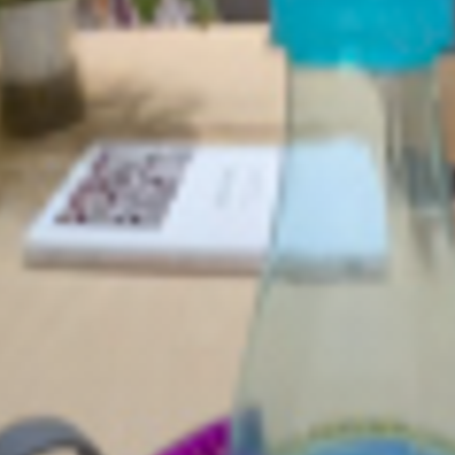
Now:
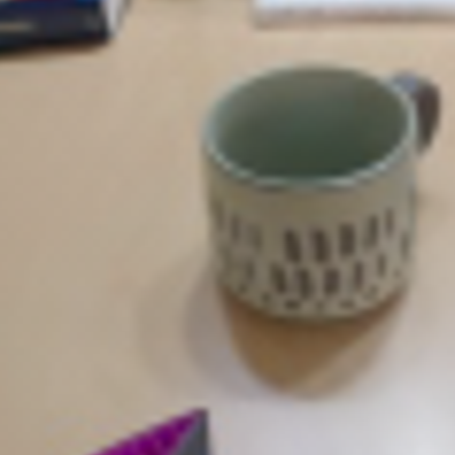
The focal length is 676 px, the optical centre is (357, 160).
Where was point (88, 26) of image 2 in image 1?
out of view
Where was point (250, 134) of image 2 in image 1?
out of view
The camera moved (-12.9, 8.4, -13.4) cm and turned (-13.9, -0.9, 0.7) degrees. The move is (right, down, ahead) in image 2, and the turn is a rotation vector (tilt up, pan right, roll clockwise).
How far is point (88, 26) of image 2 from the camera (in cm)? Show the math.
Same point in image 1: out of view, so can't triangulate
Depth by eye ≈ 51.8 cm
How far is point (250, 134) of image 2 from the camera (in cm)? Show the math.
Same point in image 1: out of view, so can't triangulate
Depth by eye ≈ 32.7 cm
